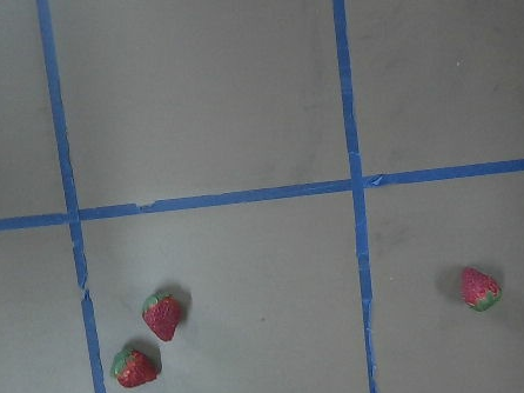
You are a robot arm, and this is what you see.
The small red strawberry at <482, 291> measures 36 millimeters across.
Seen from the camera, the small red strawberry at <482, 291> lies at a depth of 446 millimeters.
